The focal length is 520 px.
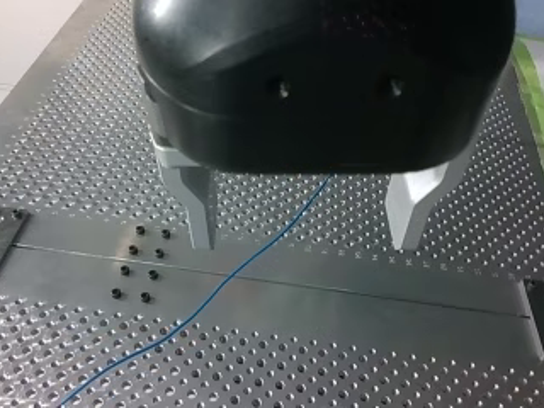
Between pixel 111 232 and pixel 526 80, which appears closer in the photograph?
pixel 111 232

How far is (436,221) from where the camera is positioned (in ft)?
2.169

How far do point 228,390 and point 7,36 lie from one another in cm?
174.0

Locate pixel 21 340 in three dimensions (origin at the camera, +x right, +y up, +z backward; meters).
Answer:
(-0.240, -0.131, -0.489)

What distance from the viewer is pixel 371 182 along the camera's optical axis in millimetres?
703

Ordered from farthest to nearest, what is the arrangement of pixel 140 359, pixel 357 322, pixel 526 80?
pixel 526 80
pixel 357 322
pixel 140 359

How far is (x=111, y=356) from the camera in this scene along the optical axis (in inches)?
19.15

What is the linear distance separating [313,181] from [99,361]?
0.353 metres

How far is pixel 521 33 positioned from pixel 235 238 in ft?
2.959

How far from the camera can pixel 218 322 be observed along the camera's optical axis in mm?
525

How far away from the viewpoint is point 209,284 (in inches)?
21.94

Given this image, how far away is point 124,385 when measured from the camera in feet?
1.535

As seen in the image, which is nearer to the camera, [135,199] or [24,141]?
[135,199]

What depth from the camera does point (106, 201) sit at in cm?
62.9

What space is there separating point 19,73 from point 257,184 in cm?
156.5

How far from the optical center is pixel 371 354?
1.698 ft

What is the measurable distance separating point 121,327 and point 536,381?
1.366ft

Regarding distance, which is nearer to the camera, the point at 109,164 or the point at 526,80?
the point at 109,164

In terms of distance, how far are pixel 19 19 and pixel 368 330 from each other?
66.84 inches

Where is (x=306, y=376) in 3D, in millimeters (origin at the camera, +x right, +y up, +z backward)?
(34, -166, -493)

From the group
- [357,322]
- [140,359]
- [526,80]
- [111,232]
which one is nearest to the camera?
[140,359]

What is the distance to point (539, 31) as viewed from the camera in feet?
3.838

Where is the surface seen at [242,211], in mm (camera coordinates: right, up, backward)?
(-37, -10, -640)
